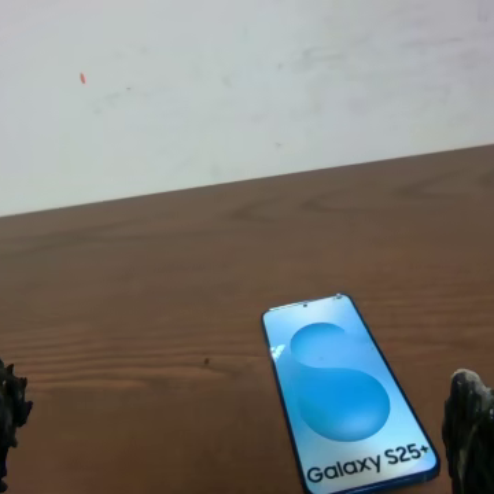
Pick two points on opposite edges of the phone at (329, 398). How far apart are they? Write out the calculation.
Real span ≈ 7.4 cm
Endpoints: (285, 410), (396, 382)
Span in the image = √((396 - 285)² + (410 - 382)²) = 114 px
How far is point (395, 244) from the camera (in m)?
0.429
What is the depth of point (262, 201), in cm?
56.0
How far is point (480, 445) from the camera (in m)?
0.085
